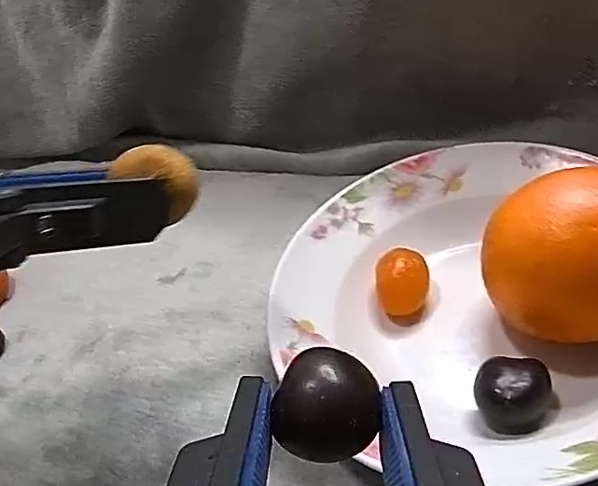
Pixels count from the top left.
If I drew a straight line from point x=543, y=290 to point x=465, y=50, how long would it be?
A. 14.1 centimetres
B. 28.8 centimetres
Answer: A. 14.1 centimetres
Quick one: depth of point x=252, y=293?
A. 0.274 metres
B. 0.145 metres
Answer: A. 0.274 metres
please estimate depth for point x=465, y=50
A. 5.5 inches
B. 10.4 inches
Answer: B. 10.4 inches
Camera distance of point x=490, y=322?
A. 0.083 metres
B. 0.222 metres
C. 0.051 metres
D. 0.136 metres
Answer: B. 0.222 metres
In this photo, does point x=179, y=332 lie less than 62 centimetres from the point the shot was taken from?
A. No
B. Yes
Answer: B. Yes
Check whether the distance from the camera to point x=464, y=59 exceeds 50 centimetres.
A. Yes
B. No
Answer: B. No
